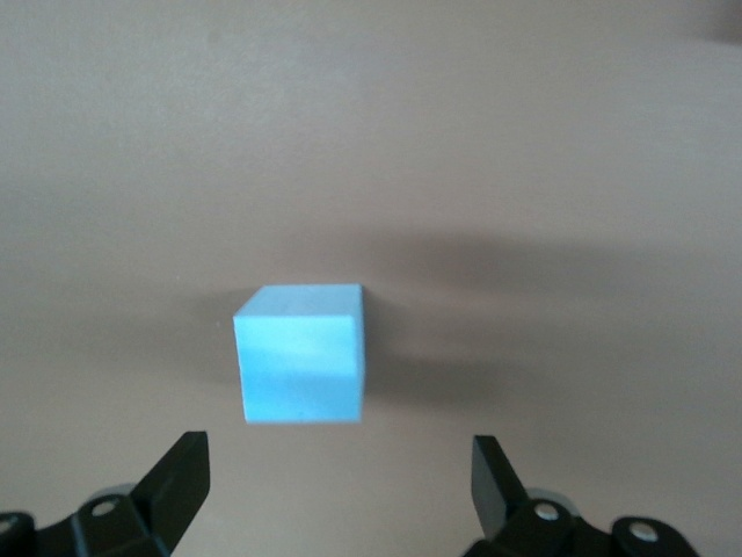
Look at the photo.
left/right + up/down from the tool axis to the blue block at <297, 331>

left 2.5cm / up 2.9cm

Report the distance the blue block at <297, 331> lies ahead of the fingertips along the gripper's heading.

approximately 5.6cm

